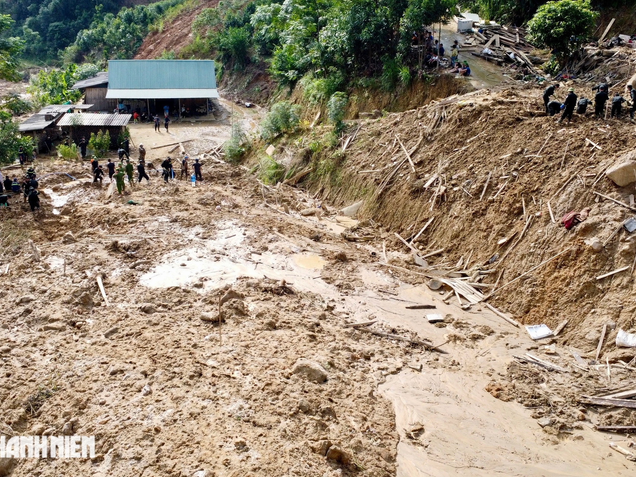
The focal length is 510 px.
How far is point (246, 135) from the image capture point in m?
25.8

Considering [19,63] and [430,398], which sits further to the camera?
[19,63]

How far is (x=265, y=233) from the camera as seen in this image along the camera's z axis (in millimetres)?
15365

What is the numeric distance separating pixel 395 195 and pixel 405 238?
1.76 meters

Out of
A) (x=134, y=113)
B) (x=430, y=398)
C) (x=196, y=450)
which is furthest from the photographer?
(x=134, y=113)

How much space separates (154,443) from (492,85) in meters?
17.7

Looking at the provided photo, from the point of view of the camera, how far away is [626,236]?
10.9 metres

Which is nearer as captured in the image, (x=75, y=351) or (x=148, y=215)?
(x=75, y=351)

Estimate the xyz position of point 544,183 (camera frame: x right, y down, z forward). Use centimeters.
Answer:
(605, -147, 1323)

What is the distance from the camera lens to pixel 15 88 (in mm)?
46388

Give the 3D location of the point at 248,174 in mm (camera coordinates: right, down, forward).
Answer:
(-2991, -2745, 21945)

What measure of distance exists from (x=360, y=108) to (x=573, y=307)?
574 inches

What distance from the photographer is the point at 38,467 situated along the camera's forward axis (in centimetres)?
712

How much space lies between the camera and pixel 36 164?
76.1ft

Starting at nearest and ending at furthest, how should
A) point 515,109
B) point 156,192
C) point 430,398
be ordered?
1. point 430,398
2. point 515,109
3. point 156,192

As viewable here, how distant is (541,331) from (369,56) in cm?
1663

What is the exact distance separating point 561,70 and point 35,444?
19587 millimetres

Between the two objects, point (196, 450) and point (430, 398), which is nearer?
point (196, 450)

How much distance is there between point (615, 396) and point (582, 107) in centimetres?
869

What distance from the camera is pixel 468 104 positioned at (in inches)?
651

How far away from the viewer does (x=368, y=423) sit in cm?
827

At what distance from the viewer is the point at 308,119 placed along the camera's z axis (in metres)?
25.1

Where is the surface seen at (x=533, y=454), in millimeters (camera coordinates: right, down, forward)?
(3378, 3384, 7761)
